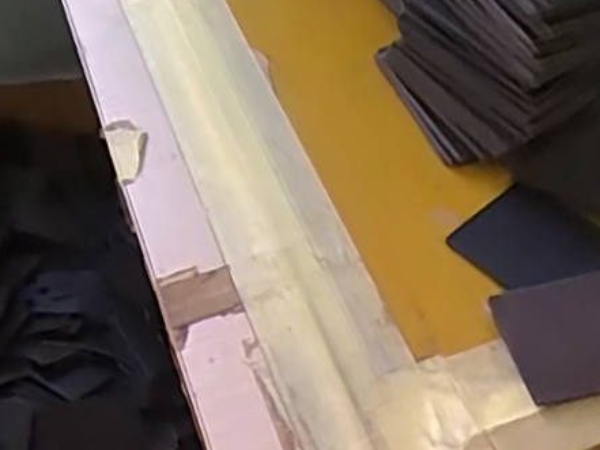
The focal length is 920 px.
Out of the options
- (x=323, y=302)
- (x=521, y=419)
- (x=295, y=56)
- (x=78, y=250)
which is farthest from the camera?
(x=78, y=250)

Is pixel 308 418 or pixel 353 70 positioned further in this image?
pixel 353 70

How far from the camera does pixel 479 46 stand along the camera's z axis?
0.267 m

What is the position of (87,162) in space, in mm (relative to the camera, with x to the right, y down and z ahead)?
(-140, -41, 607)

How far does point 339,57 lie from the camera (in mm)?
393

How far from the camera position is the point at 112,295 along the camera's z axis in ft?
1.890

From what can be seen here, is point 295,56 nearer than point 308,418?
No

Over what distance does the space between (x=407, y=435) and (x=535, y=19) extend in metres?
0.112

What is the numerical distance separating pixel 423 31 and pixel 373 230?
199mm

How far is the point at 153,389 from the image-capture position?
527mm

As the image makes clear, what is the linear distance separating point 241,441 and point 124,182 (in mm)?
95

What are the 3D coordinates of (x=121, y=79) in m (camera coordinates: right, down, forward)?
(-0.063, -0.052, 0.325)

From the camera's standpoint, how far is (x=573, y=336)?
0.763 feet

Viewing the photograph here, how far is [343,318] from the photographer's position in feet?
0.812

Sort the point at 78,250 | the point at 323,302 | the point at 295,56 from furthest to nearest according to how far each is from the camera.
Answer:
the point at 78,250 > the point at 295,56 > the point at 323,302

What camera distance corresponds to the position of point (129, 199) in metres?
0.286

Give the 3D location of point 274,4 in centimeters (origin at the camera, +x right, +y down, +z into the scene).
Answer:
(-1.0, -8.6, 35.8)

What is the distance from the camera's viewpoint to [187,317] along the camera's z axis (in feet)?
0.825

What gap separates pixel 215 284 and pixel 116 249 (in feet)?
1.159

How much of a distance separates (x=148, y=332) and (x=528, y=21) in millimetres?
368

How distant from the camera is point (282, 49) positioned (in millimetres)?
379

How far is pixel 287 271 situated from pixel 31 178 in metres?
0.375
